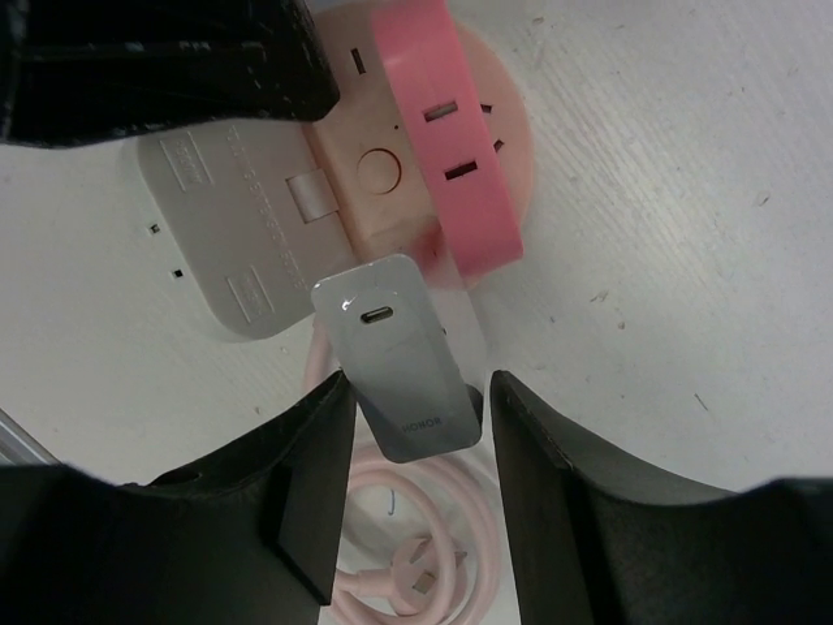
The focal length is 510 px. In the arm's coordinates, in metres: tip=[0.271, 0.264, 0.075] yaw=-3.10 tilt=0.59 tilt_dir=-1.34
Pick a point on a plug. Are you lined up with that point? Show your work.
Plug: pixel (397, 352)
Where the gripper would land: (422, 382)
Gap right in the picture ≈ -0.003 m
Gap up in the picture ≈ 0.016 m
Picture right, in the arm's axes = (cos(yaw), sin(yaw)) = (cos(-3.10), sin(-3.10)) = (-0.999, -0.042)
Picture up, in the arm's axes = (-sin(yaw), cos(yaw)) = (0.042, -0.999)
Move = gap right · picture right + gap up · picture up = -0.003 · (-0.999, -0.042) + 0.016 · (0.042, -0.999) = (0.004, -0.016) m
Goal = tip + move = (0.271, 0.264) + (0.004, -0.016) = (0.275, 0.248) m
Distance to move = √(0.004² + (-0.016)²) = 0.016 m
Lined up (within 0.02 m)? 0.016 < 0.02, so yes
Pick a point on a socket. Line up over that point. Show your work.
Socket: pixel (378, 169)
Where the gripper would land: (422, 382)
Gap right in the picture ≈ -0.019 m
Gap up in the picture ≈ 0.059 m
Picture right, in the arm's axes = (cos(yaw), sin(yaw)) = (cos(-3.10), sin(-3.10)) = (-0.999, -0.042)
Picture up, in the arm's axes = (-sin(yaw), cos(yaw)) = (0.042, -0.999)
Move = gap right · picture right + gap up · picture up = -0.019 · (-0.999, -0.042) + 0.059 · (0.042, -0.999) = (0.021, -0.058) m
Goal = tip + move = (0.271, 0.264) + (0.021, -0.058) = (0.292, 0.206) m
Distance to move = √(0.021² + (-0.058)²) = 0.062 m
Lined up before the move (within 0.02 m)? 0.062 ≥ 0.02, so no
